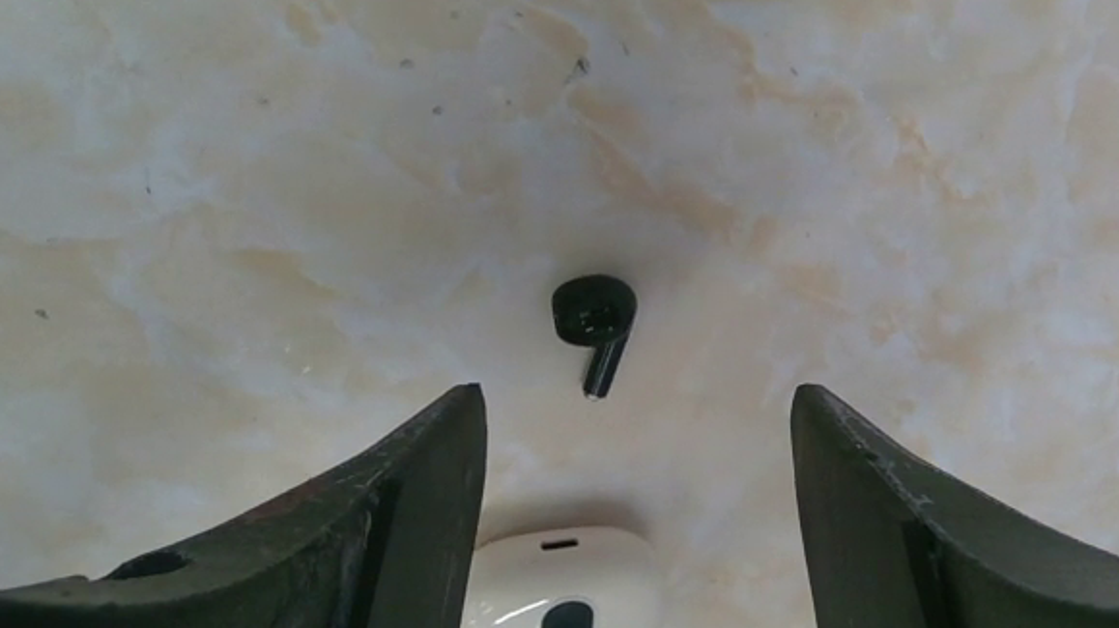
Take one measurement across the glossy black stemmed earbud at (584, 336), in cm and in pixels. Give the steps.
Real size ≈ 1.5 cm
Opposite edges: (557, 336), (629, 336)
Size in pixels = 629 - 557 = 72 px
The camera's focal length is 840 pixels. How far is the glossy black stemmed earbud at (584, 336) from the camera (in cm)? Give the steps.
Distance = focal length · real size / size in pixels = 840 · 1.5 / 72 = 17.5 cm
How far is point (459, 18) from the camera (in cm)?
15.2
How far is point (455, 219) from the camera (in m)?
0.17
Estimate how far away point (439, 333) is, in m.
0.18
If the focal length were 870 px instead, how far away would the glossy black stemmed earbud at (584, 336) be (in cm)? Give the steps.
Distance = focal length · real size / size in pixels = 870 · 1.5 / 72 = 18.1 cm
